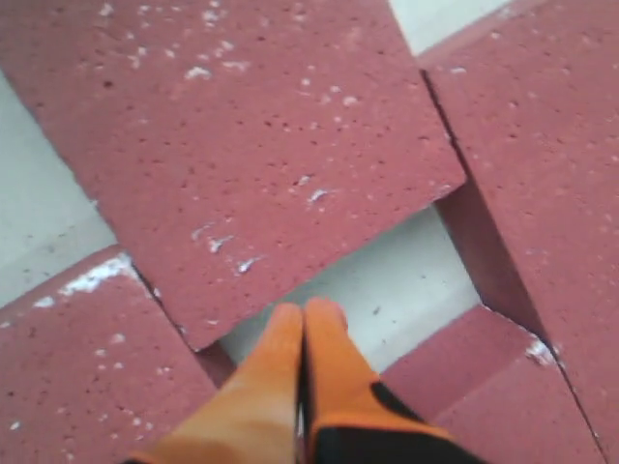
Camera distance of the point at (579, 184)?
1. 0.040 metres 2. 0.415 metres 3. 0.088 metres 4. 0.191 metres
4
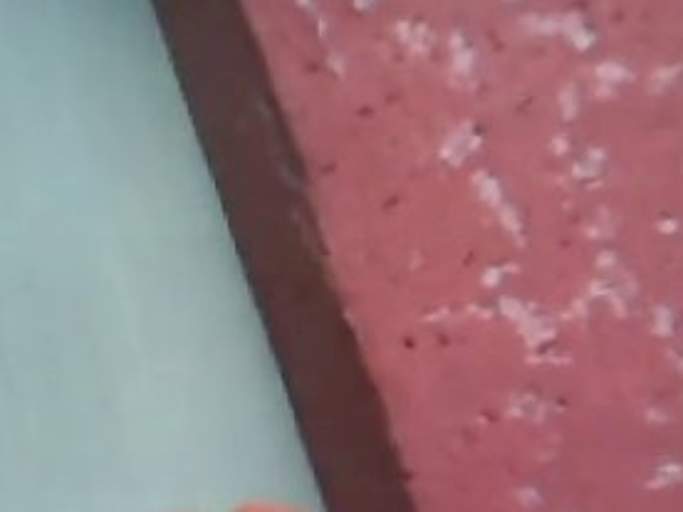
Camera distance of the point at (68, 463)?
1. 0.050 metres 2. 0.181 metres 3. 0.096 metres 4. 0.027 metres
2
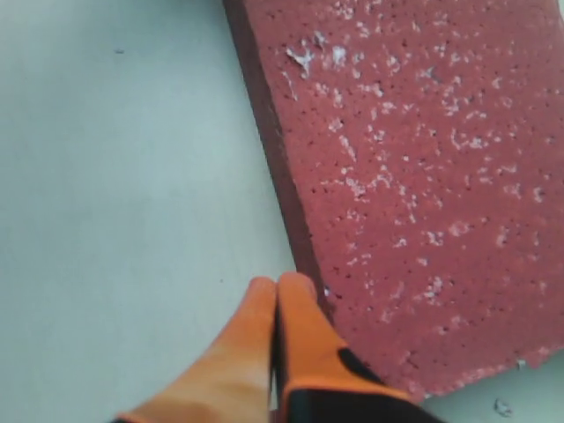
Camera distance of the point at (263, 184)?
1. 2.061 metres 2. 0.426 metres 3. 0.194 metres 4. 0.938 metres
3
